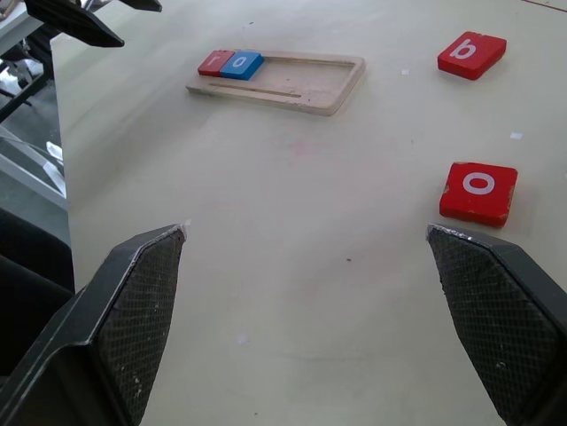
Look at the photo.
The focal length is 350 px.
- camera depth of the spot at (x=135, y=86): 39 centimetres.
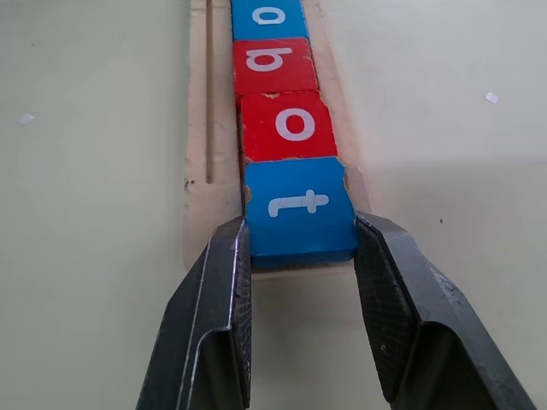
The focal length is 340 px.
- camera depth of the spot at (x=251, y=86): 13 centimetres.
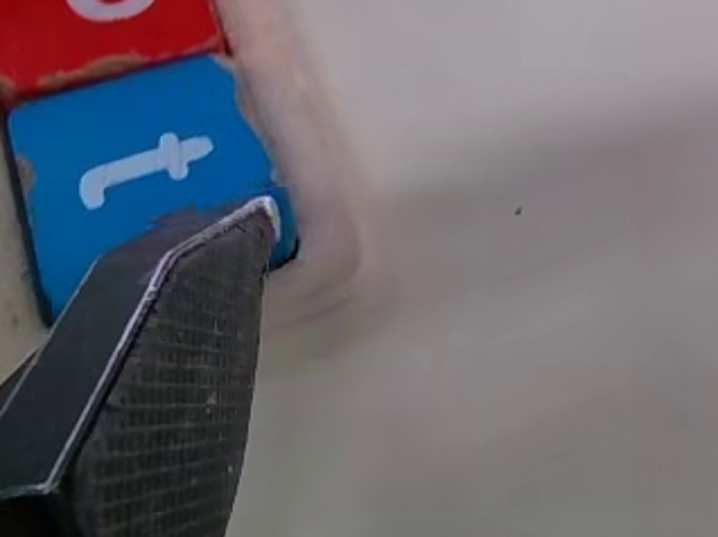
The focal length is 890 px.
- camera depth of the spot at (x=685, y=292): 12 centimetres.
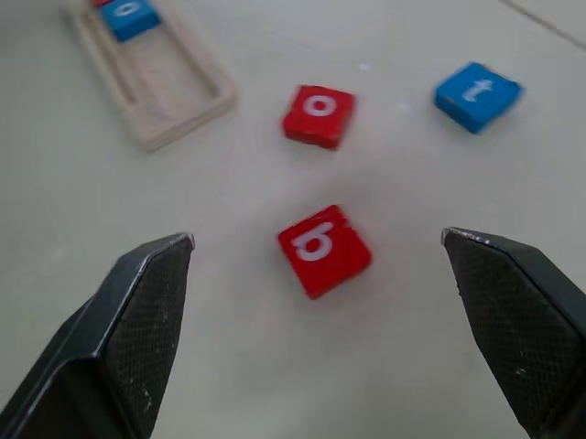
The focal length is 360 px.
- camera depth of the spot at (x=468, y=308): 9 centimetres.
